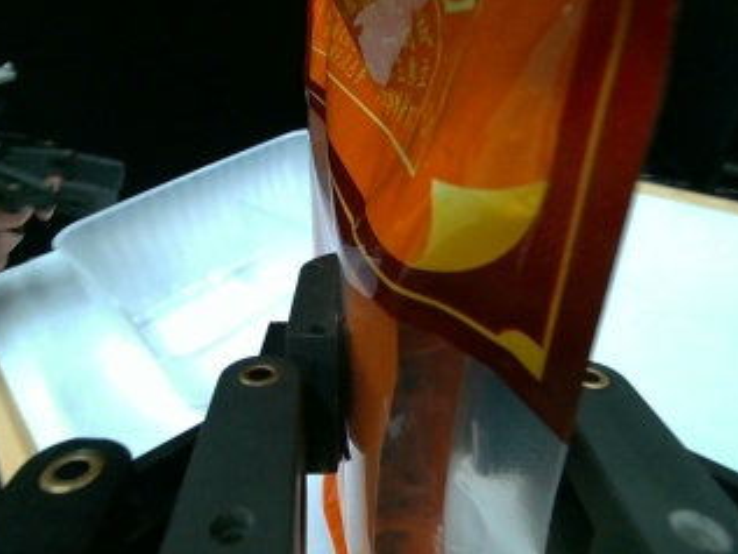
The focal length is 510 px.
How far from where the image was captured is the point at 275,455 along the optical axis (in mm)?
60

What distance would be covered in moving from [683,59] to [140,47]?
1.657 meters

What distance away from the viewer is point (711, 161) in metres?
1.520

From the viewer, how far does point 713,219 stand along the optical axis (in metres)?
0.420

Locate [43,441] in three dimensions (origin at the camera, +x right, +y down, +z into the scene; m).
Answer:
(-0.200, 0.101, 0.301)

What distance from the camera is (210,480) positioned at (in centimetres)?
5.6

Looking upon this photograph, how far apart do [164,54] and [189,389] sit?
40.90 inches

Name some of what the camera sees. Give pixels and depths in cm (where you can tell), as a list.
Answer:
- bag (476,171)
- container (182,301): 40.5 cm

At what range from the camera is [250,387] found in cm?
7.3

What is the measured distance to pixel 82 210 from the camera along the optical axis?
369 mm

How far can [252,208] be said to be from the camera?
43.0 cm

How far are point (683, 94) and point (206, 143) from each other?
1.528 meters

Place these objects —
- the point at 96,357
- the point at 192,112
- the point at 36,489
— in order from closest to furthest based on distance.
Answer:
the point at 36,489 < the point at 96,357 < the point at 192,112

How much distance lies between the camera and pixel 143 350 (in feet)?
1.165

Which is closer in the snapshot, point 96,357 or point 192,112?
point 96,357

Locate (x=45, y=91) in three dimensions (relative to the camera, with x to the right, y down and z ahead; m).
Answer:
(-0.646, -0.370, 0.980)

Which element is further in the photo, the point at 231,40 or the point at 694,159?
the point at 694,159

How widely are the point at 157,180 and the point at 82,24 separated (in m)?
0.349
